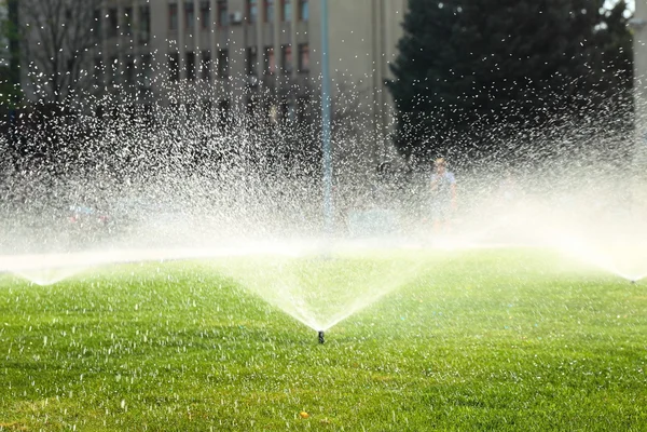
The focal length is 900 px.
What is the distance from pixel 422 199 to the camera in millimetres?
26156

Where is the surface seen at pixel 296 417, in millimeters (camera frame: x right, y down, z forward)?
(-135, 985, 4418)

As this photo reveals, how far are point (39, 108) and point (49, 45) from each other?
292 centimetres

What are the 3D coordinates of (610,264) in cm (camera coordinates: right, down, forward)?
(401, 67, 1259)

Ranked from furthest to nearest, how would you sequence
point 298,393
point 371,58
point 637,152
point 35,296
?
point 371,58, point 637,152, point 35,296, point 298,393

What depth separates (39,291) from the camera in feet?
33.1

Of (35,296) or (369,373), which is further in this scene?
(35,296)

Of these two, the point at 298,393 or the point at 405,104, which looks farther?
the point at 405,104

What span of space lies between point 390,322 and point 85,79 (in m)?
26.2

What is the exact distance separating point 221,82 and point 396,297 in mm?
38157

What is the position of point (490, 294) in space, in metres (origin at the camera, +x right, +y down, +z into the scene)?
(1.69, 0.79, 9.12)

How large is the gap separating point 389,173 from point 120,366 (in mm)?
25337

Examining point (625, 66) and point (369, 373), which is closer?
point (369, 373)

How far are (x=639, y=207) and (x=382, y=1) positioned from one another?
2244cm

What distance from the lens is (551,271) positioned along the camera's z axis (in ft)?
37.3

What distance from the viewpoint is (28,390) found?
5.08 metres

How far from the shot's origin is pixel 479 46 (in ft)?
99.8

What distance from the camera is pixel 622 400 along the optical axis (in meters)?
4.65

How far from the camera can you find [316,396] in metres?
4.78

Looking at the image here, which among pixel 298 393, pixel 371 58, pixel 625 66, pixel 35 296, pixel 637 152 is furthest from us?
pixel 371 58

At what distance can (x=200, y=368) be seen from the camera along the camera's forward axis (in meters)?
5.53

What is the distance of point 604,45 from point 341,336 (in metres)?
27.1

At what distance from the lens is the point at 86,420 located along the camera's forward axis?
14.5ft
